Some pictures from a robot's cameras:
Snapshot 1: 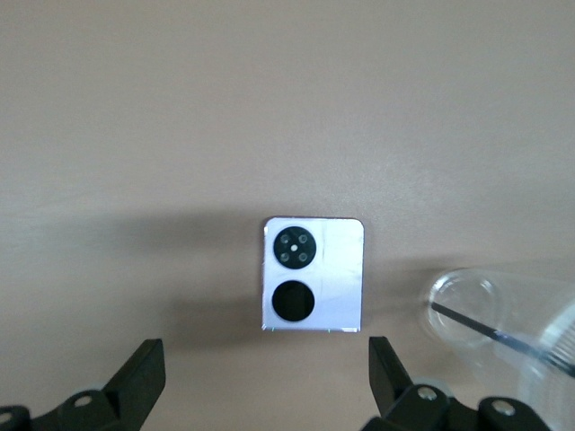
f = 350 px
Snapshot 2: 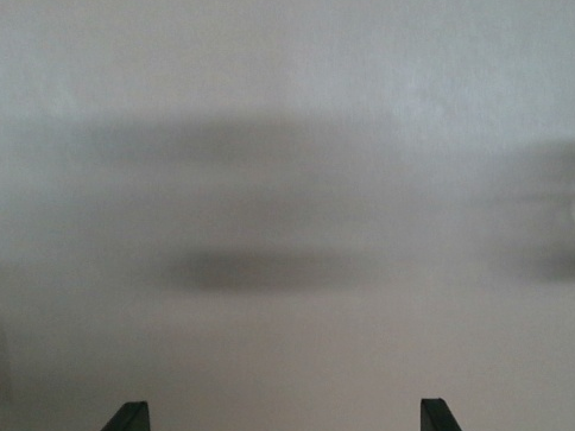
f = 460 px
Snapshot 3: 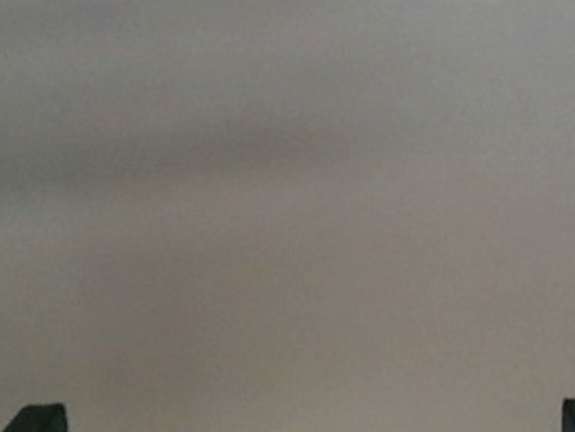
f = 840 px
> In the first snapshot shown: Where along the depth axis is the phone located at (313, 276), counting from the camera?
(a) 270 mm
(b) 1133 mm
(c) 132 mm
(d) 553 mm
(a) 270 mm
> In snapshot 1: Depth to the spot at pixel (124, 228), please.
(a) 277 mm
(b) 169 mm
(a) 277 mm
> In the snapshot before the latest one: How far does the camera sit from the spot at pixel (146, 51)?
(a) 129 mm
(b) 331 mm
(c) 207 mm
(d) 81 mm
(b) 331 mm
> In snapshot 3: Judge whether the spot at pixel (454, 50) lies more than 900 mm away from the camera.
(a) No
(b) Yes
(a) No
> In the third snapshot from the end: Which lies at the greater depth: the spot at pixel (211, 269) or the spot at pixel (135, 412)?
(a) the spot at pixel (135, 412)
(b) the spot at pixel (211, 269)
(b) the spot at pixel (211, 269)
